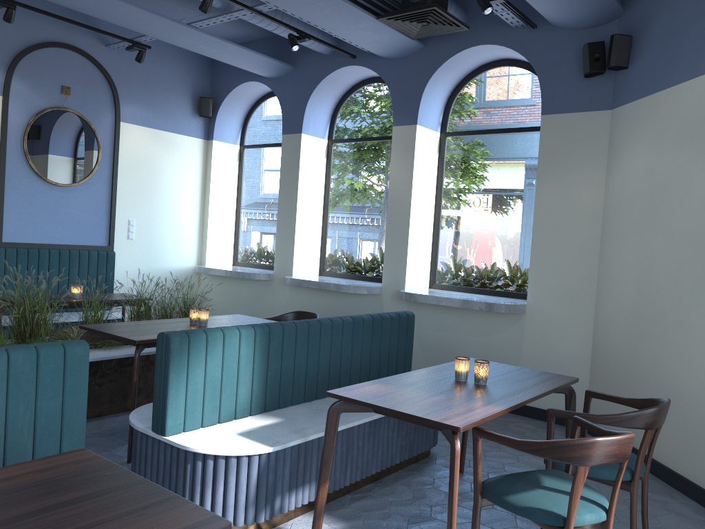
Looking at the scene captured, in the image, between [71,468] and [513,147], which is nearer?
[71,468]

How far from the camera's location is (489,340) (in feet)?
18.6

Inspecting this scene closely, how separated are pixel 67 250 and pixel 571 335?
532 centimetres

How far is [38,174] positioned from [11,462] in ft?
16.1

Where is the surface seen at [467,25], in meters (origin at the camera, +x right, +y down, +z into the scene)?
(1.03, -2.14, 5.46)

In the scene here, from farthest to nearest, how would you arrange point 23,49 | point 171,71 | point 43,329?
1. point 171,71
2. point 23,49
3. point 43,329

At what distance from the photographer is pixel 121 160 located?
23.8ft

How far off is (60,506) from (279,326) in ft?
6.73

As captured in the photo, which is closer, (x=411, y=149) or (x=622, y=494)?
(x=622, y=494)

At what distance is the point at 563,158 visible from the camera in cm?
528

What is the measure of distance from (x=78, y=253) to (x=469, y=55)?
186 inches

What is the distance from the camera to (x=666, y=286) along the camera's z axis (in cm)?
419

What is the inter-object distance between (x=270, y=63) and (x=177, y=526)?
20.7 feet

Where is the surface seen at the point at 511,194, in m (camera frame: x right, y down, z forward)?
(1.59, -0.70, 6.09)

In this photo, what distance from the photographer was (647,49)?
15.0ft

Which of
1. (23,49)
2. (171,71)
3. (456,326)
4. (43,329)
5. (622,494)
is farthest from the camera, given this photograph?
(171,71)

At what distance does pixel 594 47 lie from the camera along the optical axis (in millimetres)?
4987

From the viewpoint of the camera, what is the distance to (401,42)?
19.5ft

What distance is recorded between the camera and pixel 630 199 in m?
4.68

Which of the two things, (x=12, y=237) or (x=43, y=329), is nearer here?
(x=43, y=329)

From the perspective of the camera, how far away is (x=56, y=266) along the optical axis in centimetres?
666

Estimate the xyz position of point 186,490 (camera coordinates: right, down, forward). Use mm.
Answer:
(-781, 1064, 2880)

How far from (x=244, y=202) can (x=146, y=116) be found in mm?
1729
